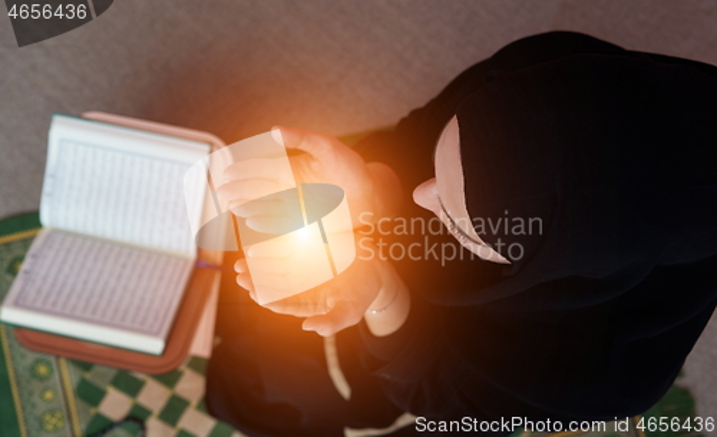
Find the distance between the book page at 119,184 and the camera.
Answer:
59.4 centimetres
Tell me the distance from the viewpoint to the spot at pixel 511,162.
Answer:
37.3 centimetres
From where the camera stands, is the spot at pixel 287,86 or the spot at pixel 617,344 closer?
Answer:
the spot at pixel 617,344
Check: the spot at pixel 581,106 nearer than 61 centimetres to camera? (Y/N)
Answer:
Y
